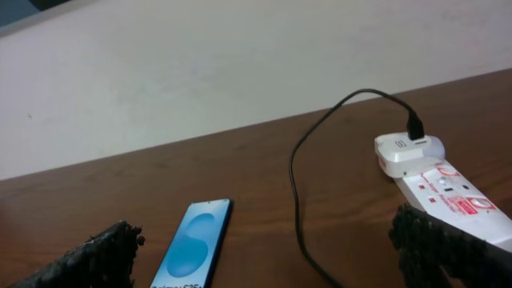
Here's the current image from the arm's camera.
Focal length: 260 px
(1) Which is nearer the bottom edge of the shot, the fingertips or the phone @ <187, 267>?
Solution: The phone @ <187, 267>
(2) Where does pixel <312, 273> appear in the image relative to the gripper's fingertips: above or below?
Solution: Below
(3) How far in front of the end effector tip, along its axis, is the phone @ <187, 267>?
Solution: 0.14 metres
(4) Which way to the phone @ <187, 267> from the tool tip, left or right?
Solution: Left
